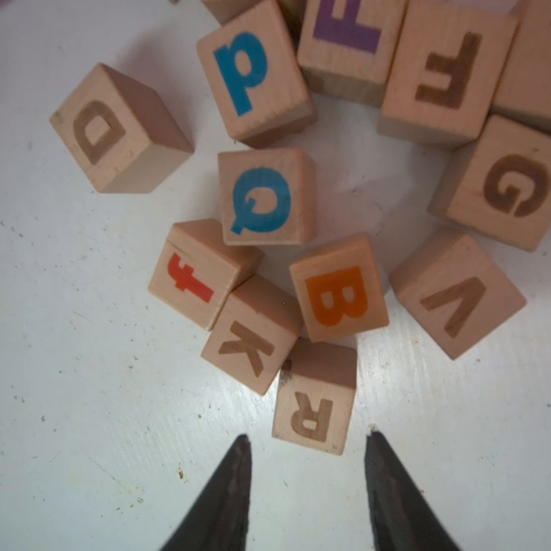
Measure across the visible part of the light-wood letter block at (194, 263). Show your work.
True size ~ 3.1 cm
Edge pixels: (165, 244), (233, 290)
Size in the image = sqrt((233 - 165)**2 + (290 - 244)**2) = 82 px
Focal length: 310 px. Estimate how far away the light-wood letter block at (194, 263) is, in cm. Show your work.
Distance from the camera = focal length * true size / size in the image = 310 * 3.1 / 82 = 11.7 cm
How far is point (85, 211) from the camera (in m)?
0.154
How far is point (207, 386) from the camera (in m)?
0.164
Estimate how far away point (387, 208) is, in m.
0.129
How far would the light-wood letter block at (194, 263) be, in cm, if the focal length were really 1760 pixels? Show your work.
Distance from the camera = focal length * true size / size in the image = 1760 * 3.1 / 82 = 66.5 cm
